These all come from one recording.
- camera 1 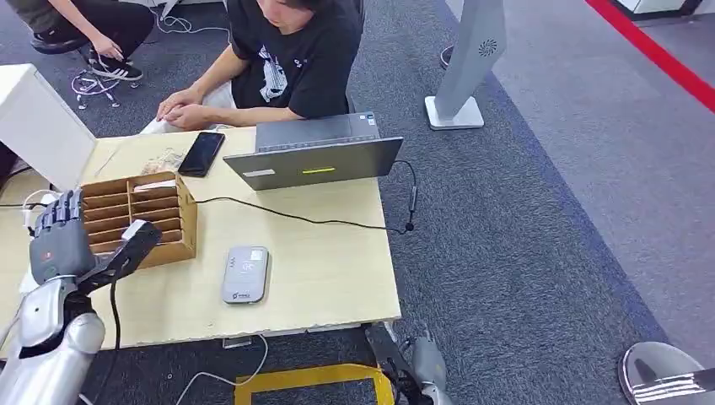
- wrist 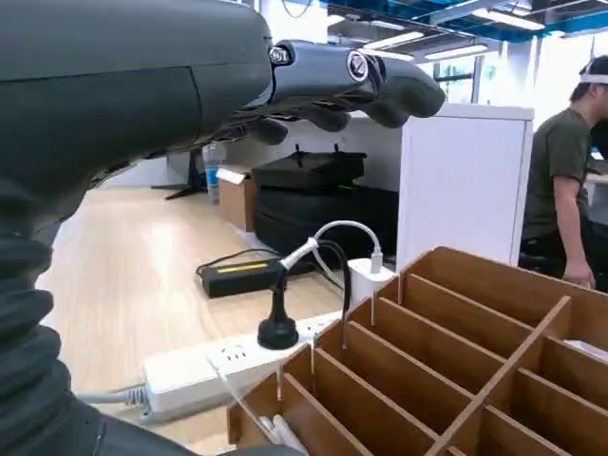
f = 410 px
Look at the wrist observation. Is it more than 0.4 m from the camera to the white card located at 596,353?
No

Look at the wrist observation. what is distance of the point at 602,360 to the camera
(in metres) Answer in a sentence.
Relative to the camera, the point at 602,360 sits at a depth of 0.167 m.

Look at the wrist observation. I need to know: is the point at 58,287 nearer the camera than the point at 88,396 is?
No

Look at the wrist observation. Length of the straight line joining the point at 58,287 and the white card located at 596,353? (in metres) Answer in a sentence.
The segment joining the point at 58,287 and the white card located at 596,353 has a length of 0.621 m.

